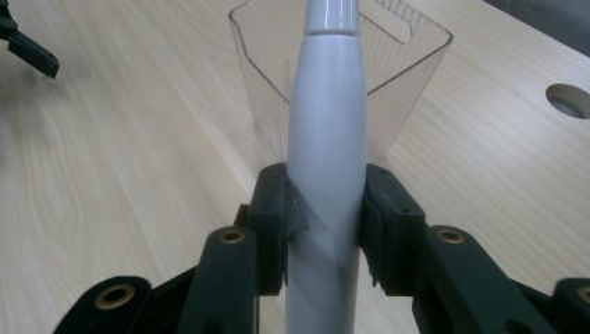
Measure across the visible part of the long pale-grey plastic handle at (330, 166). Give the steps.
Real size ≈ 2.3 cm
Endpoints: (287, 166), (365, 167)
Apparent size = sqrt((365 - 287)^2 + (167 - 166)^2) = 78 px
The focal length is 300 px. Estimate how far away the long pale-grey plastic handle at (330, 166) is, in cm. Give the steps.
Distance from the camera = focal length * real size / apparent size = 300 * 2.3 / 78 = 8.8 cm
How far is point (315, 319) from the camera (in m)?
0.094
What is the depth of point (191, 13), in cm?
37.5
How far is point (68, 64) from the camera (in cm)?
32.2
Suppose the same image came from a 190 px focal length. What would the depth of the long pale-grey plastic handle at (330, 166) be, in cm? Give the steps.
Distance from the camera = focal length * real size / apparent size = 190 * 2.3 / 78 = 5.6 cm
